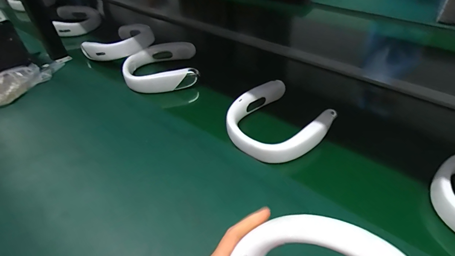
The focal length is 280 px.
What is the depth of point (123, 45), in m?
0.785
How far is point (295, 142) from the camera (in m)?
0.557
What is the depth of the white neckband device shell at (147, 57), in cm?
75.2
